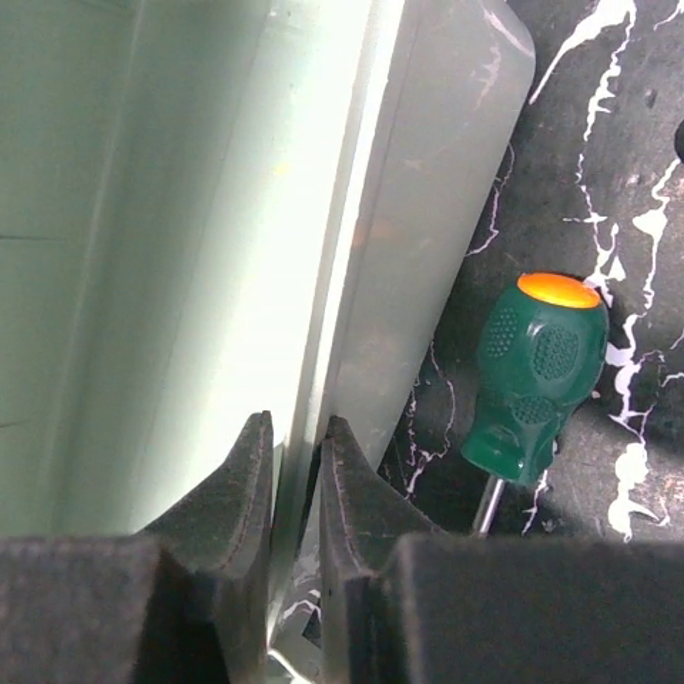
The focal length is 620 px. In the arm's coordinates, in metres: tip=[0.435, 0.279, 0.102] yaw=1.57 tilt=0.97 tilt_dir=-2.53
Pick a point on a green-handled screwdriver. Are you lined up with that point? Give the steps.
Green-handled screwdriver: pixel (542, 348)
Spot straight below the gripper: (382, 401)
Offset right in the picture ≈ 0.040 m
Offset up in the picture ≈ 0.017 m
Picture right, in the arm's axes = (cos(yaw), sin(yaw)) = (cos(1.57), sin(1.57)) = (0.001, 1.000)
Picture up, in the arm's axes = (-sin(yaw), cos(yaw)) = (-1.000, 0.001)
Move = offset right × picture right + offset up × picture up = 0.040 × (0.001, 1.000) + 0.017 × (-1.000, 0.001) = (-0.017, 0.040) m
Target = tip + move = (0.435, 0.279) + (-0.017, 0.040) = (0.418, 0.319) m
Distance to move = √((-0.017)² + 0.040²) = 0.043 m
Lined up (within 0.02 m)? 0.043 ≥ 0.02, so no
